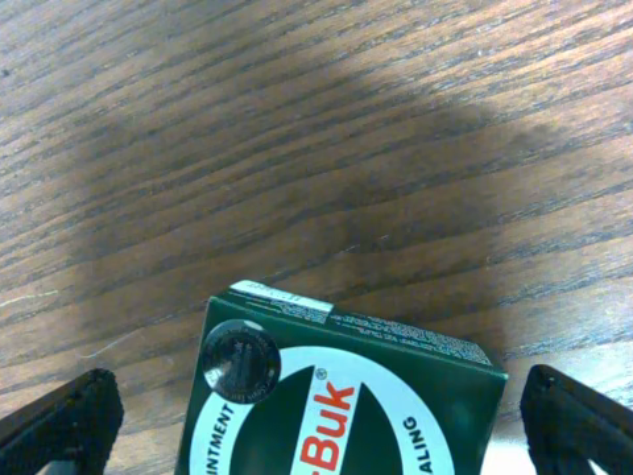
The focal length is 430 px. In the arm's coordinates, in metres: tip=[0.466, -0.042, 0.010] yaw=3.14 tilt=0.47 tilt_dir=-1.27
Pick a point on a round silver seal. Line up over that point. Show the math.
Round silver seal: at (241, 359)
Where the gripper would land: (307, 390)
Offset right in the image ≈ -0.012 m
Offset up in the image ≈ 0.009 m
Image right, in the arm's axes = (cos(yaw), sin(yaw)) = (cos(3.14), sin(3.14)) = (-1.000, 0.002)
Image up, in the arm's axes = (-sin(yaw), cos(yaw)) = (-0.002, -1.000)
Move = offset right * image right + offset up * image up = -0.012 * (-1.000, 0.002) + 0.009 * (-0.002, -1.000) = (0.012, -0.009) m
Goal = tip + move = (0.466, -0.042) + (0.012, -0.009) = (0.478, -0.051) m
Length of the move = sqrt(0.012^2 + (-0.009)^2) = 0.015 m
Lined up to begin with (within 0.02 m)? 0.015 < 0.02, so yes
